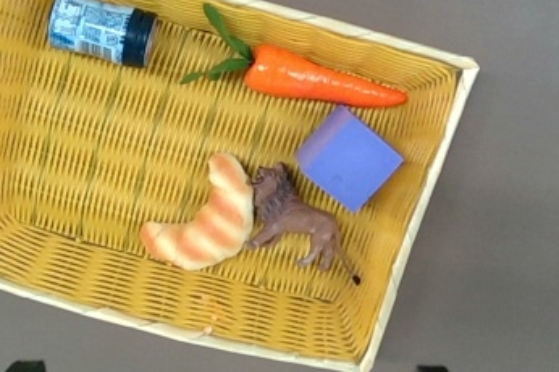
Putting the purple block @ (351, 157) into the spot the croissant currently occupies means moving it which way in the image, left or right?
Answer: Left
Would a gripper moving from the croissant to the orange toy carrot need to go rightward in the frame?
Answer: Yes
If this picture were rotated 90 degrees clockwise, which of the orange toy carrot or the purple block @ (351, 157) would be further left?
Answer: The purple block
